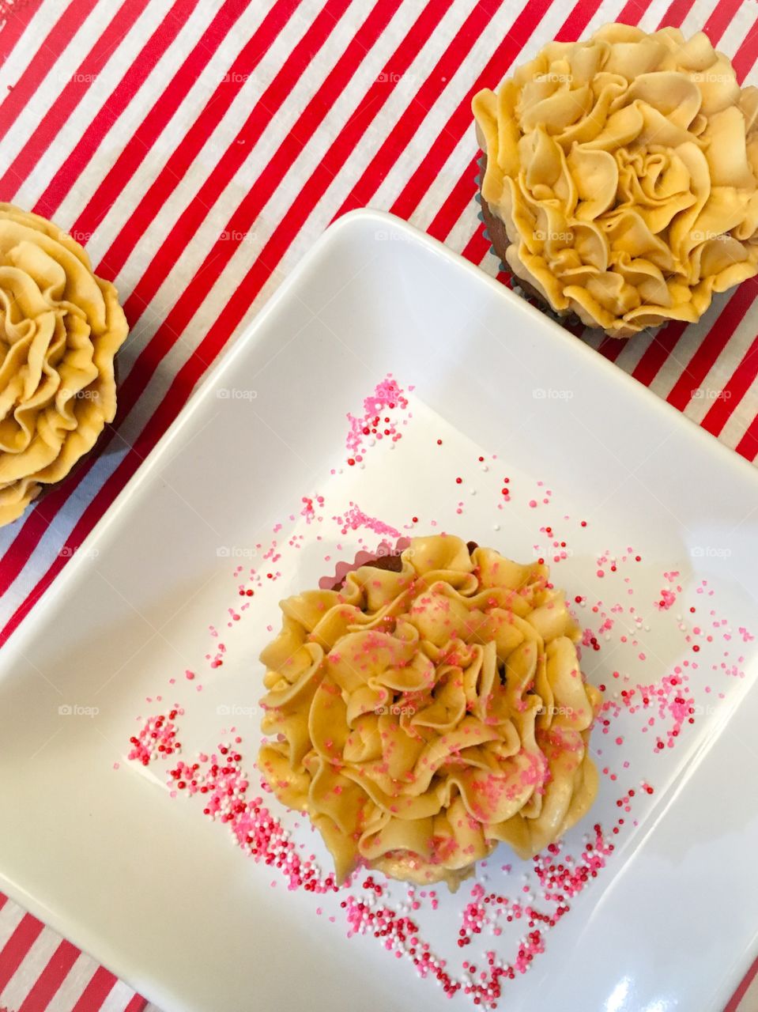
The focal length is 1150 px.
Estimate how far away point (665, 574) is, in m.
0.27
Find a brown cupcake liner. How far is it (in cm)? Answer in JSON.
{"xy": [501, 252], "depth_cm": 27.1}
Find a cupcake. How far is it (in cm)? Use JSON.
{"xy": [431, 711], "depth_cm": 23.2}
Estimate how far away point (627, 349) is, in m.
0.28
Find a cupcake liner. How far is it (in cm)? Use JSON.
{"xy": [361, 562], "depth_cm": 26.8}
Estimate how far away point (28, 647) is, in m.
0.25
